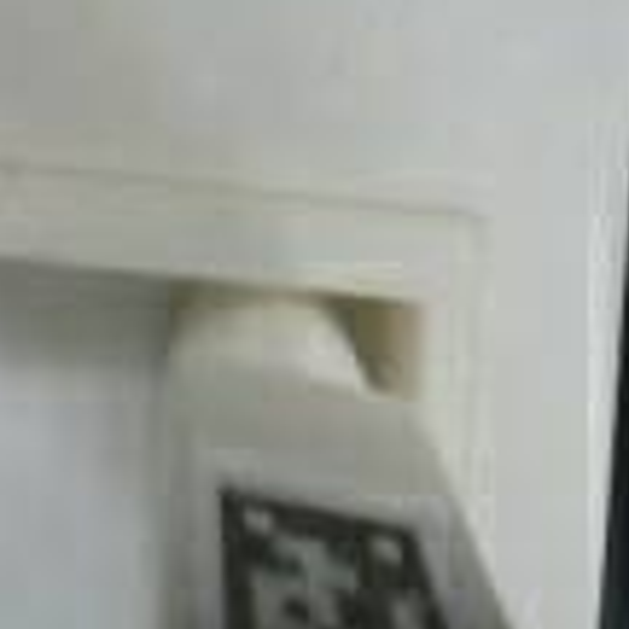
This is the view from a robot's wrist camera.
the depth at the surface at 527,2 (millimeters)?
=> 121 millimeters
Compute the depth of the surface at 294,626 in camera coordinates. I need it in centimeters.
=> 8.0 centimeters
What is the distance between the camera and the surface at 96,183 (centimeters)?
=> 11.6 centimeters
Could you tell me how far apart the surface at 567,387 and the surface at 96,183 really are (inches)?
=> 2.6 inches
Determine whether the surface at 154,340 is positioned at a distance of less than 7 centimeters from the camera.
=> No
